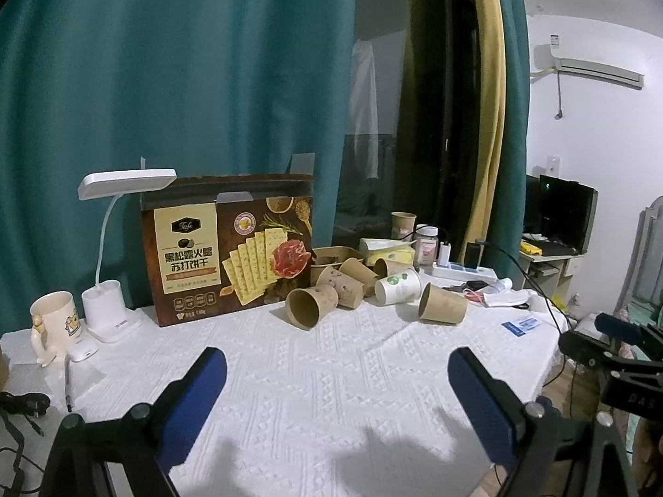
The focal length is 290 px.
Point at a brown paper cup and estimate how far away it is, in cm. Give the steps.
Position in the image: (438, 306)
Edge pixels: (439, 321), (447, 290)
Apparent size = sqrt((447 - 439)^2 + (321 - 290)^2) = 32 px
True size ≈ 6.2 cm
Distance from the camera = focal length * true size / apparent size = 290 * 6.2 / 32 = 56.2 cm
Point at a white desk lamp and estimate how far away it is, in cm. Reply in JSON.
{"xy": [109, 318], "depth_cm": 39.9}
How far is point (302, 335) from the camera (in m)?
0.49
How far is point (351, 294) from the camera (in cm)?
56.9
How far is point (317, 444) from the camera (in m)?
0.28
